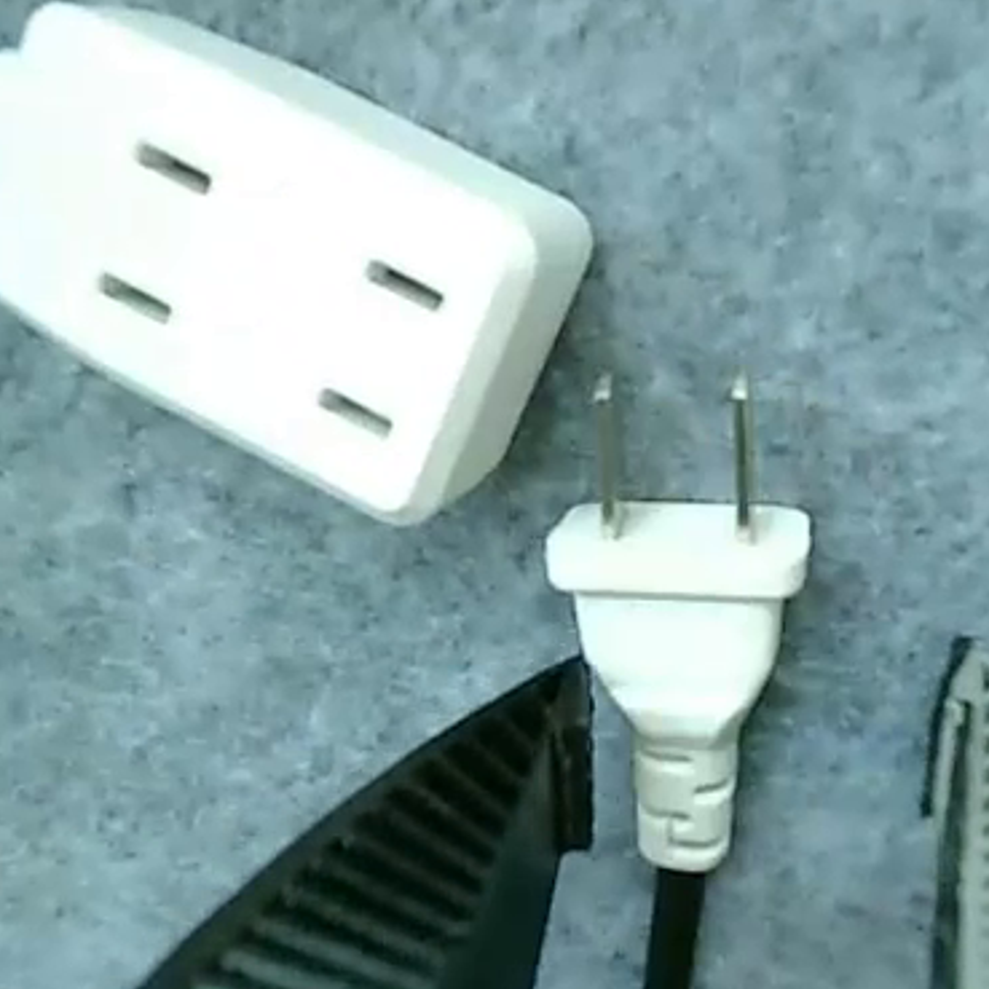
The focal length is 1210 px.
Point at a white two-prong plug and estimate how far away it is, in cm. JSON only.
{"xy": [682, 585], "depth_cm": 11.5}
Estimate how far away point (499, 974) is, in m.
0.098
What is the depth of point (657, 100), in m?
0.109
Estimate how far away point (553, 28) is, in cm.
10.8
